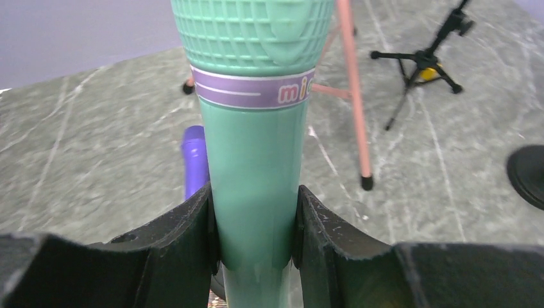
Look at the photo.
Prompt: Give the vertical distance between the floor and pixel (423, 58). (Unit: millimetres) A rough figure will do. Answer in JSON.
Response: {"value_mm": 86}

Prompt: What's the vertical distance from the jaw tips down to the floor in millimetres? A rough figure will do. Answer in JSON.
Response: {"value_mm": 264}

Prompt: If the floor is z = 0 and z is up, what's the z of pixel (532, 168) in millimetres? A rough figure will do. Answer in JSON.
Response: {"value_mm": 16}

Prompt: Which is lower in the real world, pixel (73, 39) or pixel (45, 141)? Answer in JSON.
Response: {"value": "pixel (45, 141)"}

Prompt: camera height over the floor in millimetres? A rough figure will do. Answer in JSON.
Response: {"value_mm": 405}

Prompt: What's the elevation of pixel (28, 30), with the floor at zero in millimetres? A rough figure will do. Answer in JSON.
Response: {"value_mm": 92}

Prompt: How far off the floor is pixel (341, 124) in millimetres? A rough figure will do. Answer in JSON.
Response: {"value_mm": 0}

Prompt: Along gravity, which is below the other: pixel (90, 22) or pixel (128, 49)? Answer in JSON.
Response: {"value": "pixel (128, 49)"}

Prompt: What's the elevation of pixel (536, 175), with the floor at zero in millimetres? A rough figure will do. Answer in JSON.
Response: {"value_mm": 16}

